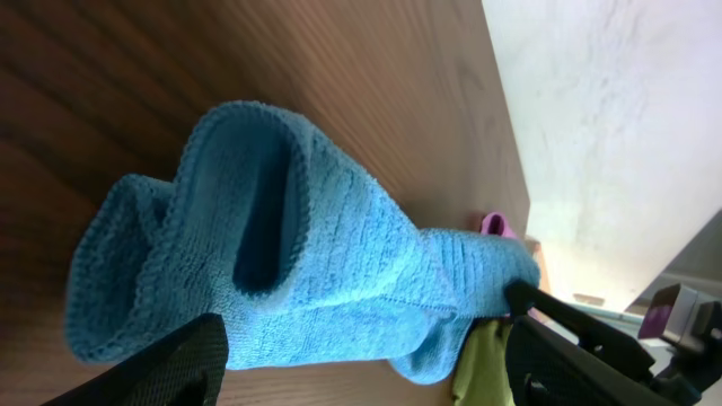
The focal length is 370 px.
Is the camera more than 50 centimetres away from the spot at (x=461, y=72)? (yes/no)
no
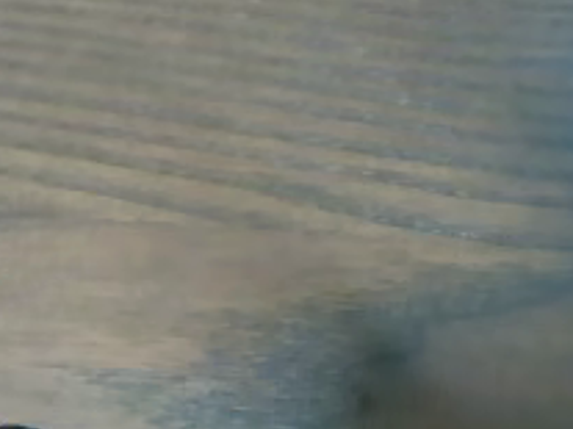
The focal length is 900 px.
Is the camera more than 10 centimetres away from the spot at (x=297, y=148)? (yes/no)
yes
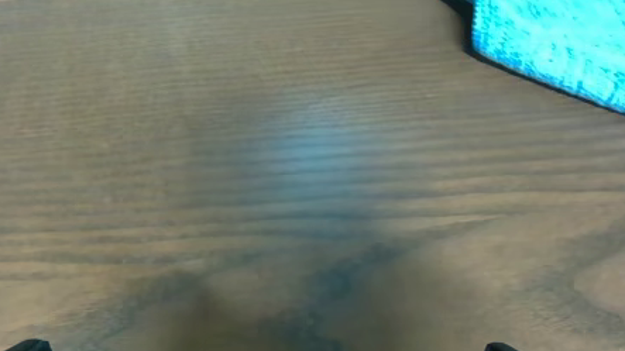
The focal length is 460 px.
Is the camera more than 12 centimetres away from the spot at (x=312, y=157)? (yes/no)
yes
